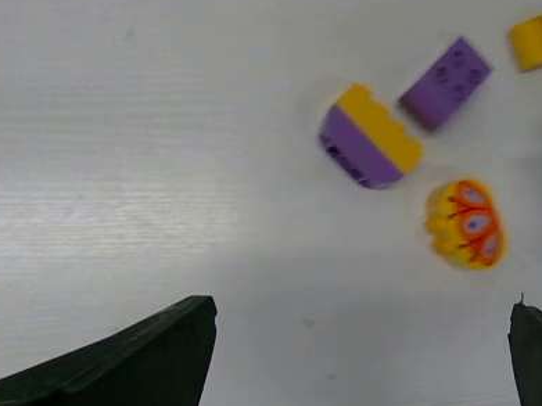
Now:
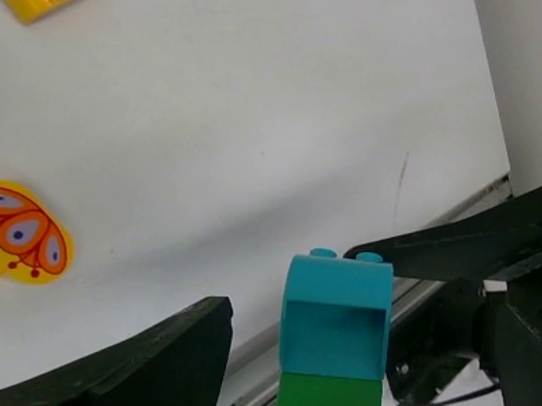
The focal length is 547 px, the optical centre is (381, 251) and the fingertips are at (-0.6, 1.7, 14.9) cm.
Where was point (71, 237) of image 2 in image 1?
[504, 239]
